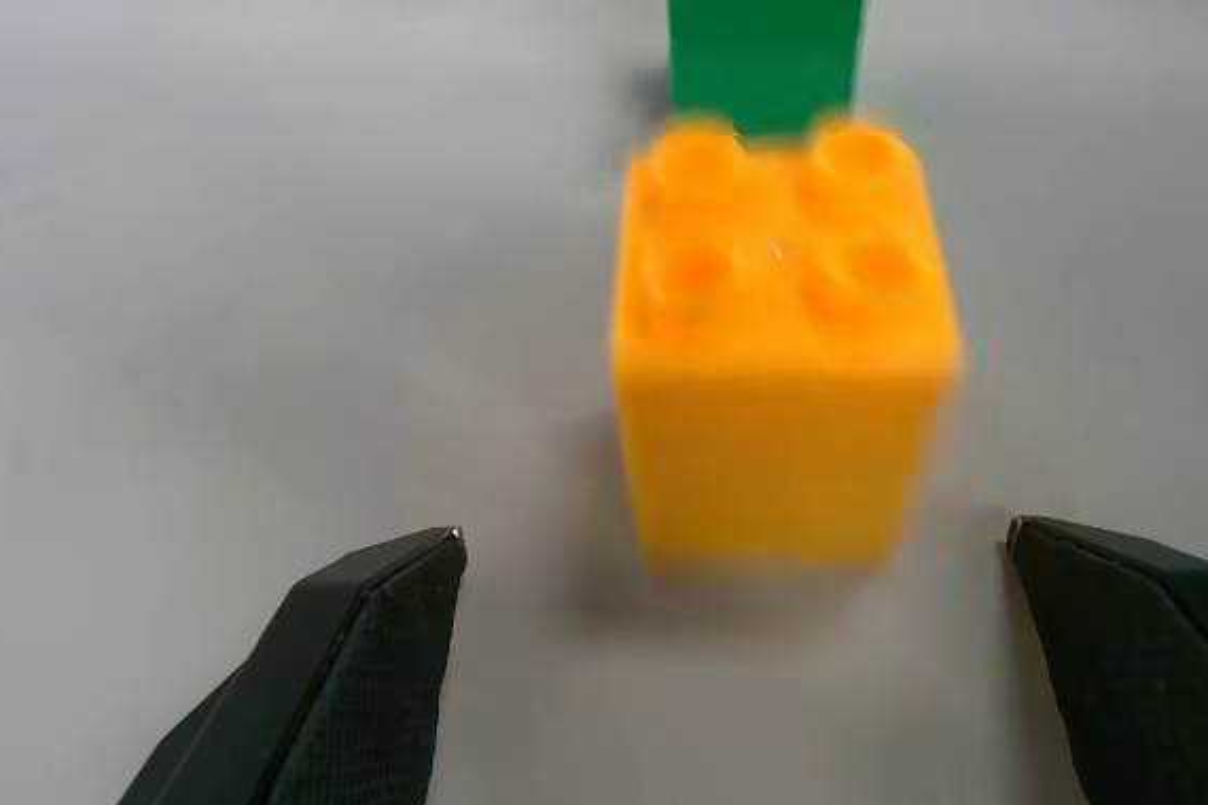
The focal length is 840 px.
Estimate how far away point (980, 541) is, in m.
0.10
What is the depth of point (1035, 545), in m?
0.09
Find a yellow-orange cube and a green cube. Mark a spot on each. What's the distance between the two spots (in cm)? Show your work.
Yellow-orange cube: pixel (785, 350), depth: about 7.5 cm
Green cube: pixel (761, 51), depth: about 12.9 cm
Gap across the image: about 5.7 cm
Depth gap = 12.9 - 7.5 = 5.4 cm
Distance = sqrt(gap across the image^2 + depth gap^2) = sqrt(5.7^2 + 5.4^2) = 7.9 cm
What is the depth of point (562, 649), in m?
0.10
